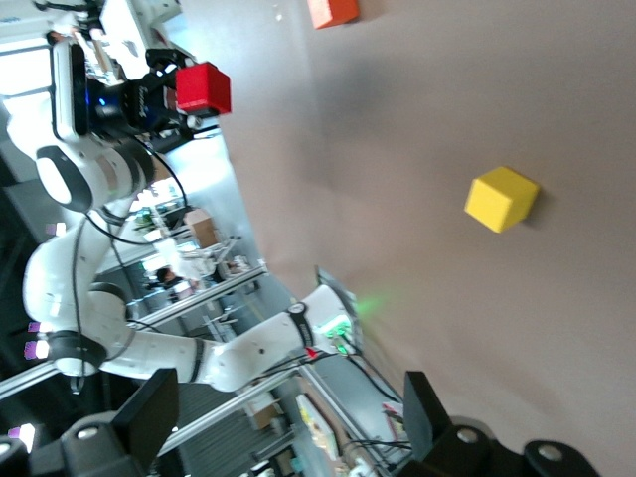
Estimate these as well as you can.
### What gripper opening do I need for the red block at <202, 84>? (Unit: millimetres)
63 mm

### Before I do anything, I need to know how wide the yellow cube is. (Unit: millimetres)
73 mm

### What depth would a depth sensor at the camera report for the yellow cube? (Unit: millimetres)
413 mm

